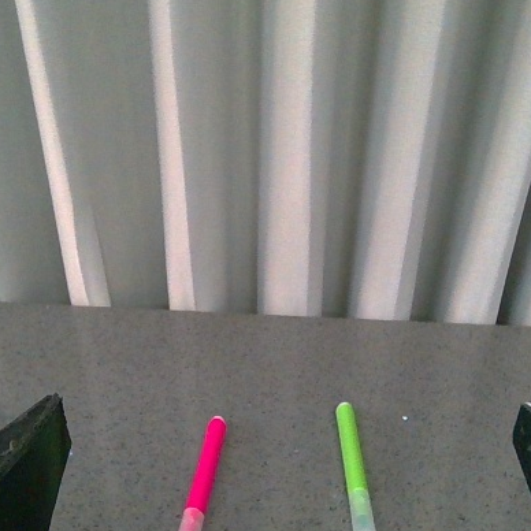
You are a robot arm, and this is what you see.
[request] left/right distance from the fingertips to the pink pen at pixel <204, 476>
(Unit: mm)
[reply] left 34
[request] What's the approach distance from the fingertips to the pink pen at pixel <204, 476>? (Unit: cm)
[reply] 21.3
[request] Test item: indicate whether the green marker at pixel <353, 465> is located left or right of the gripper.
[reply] right
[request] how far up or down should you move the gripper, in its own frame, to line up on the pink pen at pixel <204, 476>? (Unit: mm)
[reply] down 261
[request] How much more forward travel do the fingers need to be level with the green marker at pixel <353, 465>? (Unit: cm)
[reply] 22.4
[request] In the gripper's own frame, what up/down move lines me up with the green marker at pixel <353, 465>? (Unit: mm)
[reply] down 261
